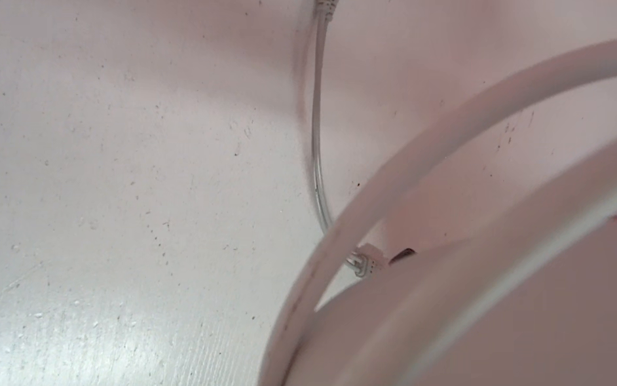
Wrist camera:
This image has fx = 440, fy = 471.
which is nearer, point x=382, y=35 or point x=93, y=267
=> Closer: point x=93, y=267
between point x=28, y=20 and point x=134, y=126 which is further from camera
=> Point x=134, y=126 is farther.
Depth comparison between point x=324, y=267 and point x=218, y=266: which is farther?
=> I'd go with point x=218, y=266.
